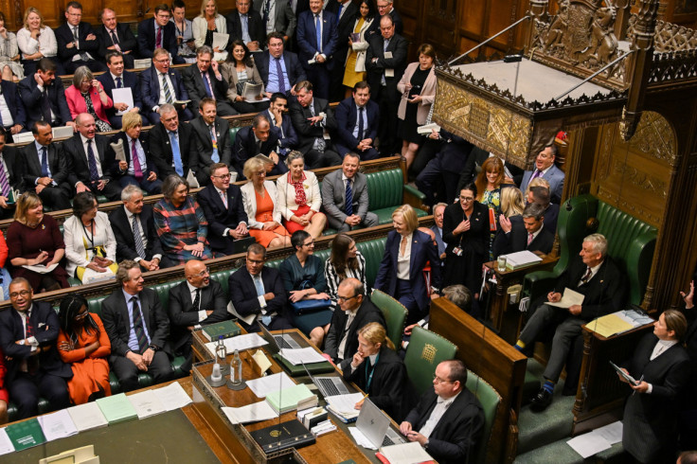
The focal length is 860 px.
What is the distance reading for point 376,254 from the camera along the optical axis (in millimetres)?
6797

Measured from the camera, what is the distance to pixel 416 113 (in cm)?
883

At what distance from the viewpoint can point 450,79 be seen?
4.20 m

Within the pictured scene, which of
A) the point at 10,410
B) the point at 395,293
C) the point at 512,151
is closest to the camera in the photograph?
the point at 512,151

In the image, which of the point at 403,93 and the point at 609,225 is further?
the point at 403,93

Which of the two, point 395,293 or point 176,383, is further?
point 395,293

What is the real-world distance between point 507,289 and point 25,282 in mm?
3248

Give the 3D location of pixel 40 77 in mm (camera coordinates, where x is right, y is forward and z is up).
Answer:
(-2899, 8086, 1456)

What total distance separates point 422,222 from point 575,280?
1.50 meters

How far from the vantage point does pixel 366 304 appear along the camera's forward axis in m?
5.62

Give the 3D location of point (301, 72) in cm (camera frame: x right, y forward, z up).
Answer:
(-51, 929, 172)

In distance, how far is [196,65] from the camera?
8758mm

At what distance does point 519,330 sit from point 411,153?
3.16 metres

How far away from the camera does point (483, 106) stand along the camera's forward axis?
13.2 ft

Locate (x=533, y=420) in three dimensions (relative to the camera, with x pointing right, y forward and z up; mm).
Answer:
(1186, 5508, -1210)

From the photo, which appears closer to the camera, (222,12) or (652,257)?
(652,257)

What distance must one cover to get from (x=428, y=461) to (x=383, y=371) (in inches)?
31.4

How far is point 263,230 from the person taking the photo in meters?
7.13

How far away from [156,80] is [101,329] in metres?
3.59

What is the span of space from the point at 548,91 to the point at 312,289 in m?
2.76

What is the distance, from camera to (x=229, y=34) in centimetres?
993

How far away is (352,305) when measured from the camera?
563 centimetres

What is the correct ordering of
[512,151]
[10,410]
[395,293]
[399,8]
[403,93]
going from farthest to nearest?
[399,8] → [403,93] → [395,293] → [10,410] → [512,151]
